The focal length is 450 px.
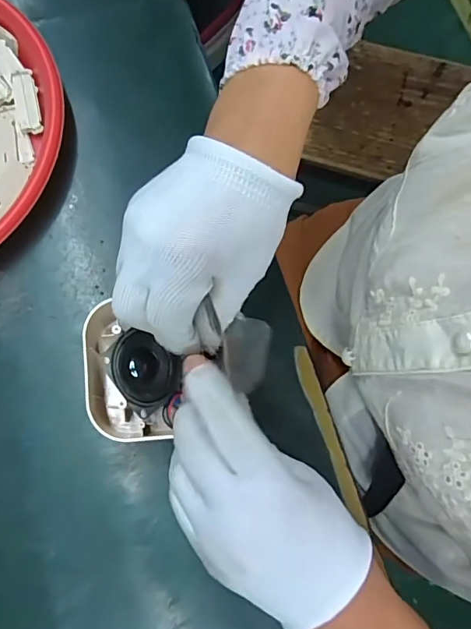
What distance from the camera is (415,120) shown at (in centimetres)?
69.5

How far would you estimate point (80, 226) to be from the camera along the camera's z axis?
0.34 m

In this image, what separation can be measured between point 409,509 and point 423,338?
0.658ft

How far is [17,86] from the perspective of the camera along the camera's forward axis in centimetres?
34.5

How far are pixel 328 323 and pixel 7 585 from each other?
0.32 meters

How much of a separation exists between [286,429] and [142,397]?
113mm

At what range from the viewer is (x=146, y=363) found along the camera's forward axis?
29.9cm

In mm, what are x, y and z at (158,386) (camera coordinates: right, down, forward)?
(-53, 46, 290)

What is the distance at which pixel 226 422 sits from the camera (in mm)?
237

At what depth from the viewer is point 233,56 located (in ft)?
0.85

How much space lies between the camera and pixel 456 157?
0.805 ft

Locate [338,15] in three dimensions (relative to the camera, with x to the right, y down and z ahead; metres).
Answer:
(0.050, -0.159, 0.253)

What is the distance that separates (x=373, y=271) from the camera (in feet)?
0.97

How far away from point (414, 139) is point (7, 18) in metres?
0.55

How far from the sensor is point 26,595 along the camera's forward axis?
279 mm

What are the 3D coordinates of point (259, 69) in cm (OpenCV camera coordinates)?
(0.9, -12.9, 24.2)
